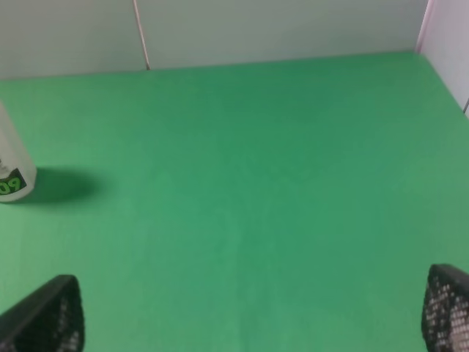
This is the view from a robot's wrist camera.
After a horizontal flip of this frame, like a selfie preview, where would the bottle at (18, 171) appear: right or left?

right

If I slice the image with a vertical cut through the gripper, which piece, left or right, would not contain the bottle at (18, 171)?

right

